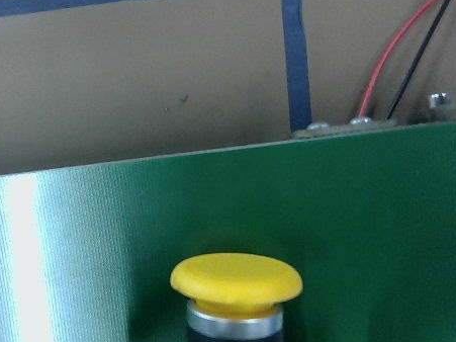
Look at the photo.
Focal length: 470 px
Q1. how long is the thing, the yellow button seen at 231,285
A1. About 1.6 in.

